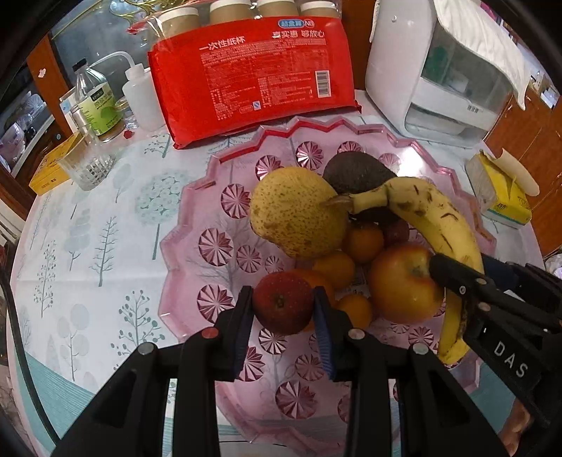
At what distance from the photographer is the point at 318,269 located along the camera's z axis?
6.20 inches

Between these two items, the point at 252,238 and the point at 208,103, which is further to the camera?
the point at 208,103

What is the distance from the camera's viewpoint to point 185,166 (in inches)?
10.18

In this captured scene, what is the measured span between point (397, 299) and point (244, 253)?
0.397 ft

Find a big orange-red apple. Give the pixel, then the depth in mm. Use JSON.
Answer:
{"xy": [401, 285], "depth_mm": 126}

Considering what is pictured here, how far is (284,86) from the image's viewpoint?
0.239 metres

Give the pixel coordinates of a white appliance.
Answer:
[446, 67]

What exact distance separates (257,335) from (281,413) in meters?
0.059

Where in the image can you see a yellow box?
(52, 165)

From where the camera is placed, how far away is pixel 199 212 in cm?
15.1

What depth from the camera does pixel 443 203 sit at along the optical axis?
0.377 ft

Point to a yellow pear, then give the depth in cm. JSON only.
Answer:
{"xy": [298, 211], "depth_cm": 13.0}

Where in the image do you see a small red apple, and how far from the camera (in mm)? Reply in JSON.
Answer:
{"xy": [283, 303], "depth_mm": 98}

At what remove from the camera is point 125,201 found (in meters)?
0.235

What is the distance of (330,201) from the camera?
134 mm

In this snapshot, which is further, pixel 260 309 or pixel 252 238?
pixel 252 238

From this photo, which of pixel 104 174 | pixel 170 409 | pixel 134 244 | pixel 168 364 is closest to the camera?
pixel 168 364

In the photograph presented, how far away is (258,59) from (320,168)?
0.162 m

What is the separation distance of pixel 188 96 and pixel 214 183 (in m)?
0.147

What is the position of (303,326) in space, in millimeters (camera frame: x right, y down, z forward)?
(11, 50, 102)

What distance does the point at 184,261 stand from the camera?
0.430 ft

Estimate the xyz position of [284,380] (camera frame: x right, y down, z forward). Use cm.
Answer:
(0.2, 9.8, 11.6)

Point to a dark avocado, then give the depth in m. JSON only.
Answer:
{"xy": [358, 172], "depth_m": 0.156}
